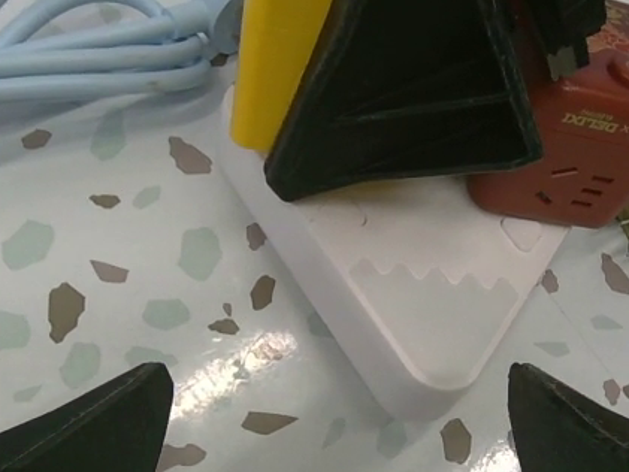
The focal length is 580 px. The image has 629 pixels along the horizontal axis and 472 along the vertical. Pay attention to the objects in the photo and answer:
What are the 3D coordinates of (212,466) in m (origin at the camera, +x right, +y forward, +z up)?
(-0.034, 0.192, -0.077)

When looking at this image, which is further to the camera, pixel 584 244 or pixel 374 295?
pixel 584 244

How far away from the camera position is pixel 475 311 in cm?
18.0

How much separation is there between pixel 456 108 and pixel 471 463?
132 millimetres

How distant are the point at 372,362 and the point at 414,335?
0.016m

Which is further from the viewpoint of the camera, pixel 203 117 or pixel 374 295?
pixel 203 117

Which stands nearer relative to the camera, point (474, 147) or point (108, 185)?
point (474, 147)

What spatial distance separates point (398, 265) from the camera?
18.2cm

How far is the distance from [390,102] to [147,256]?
0.113 m

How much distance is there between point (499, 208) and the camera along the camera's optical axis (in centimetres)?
19.5

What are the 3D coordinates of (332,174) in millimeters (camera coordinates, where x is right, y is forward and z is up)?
(5, 171, 18)

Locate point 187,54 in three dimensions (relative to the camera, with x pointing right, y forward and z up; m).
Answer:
(-0.047, 0.229, 0.068)

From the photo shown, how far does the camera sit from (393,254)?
0.183 metres

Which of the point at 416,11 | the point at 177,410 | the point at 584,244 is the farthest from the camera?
the point at 584,244

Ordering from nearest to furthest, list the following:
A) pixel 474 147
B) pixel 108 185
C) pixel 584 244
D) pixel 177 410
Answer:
1. pixel 474 147
2. pixel 177 410
3. pixel 108 185
4. pixel 584 244

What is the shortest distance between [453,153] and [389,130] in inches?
0.73

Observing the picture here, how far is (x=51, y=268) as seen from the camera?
0.211 m

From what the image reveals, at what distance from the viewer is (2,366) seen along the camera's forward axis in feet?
0.641

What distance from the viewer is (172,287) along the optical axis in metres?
0.215

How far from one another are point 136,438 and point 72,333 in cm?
8.9

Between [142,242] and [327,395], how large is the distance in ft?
0.287

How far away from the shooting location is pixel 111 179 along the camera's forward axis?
22.8 centimetres

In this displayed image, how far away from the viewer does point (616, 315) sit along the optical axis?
0.238 metres
